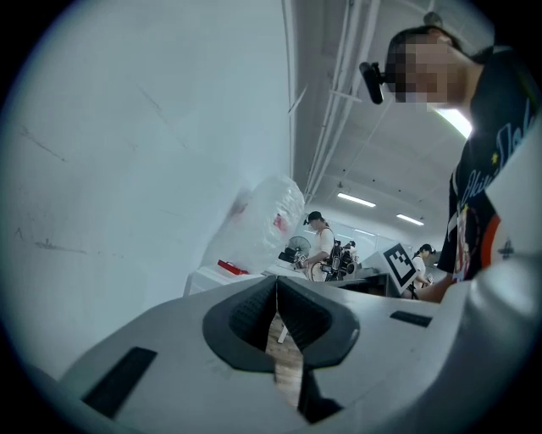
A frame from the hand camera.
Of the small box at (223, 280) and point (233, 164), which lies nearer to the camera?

The small box at (223, 280)

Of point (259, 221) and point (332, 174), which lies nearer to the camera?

Point (259, 221)

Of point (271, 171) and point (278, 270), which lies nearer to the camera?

Point (271, 171)

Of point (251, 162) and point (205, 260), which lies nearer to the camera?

Point (205, 260)

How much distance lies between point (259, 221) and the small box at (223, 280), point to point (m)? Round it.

Roughly 0.25 m

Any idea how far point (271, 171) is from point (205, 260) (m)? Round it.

Roughly 0.78 m

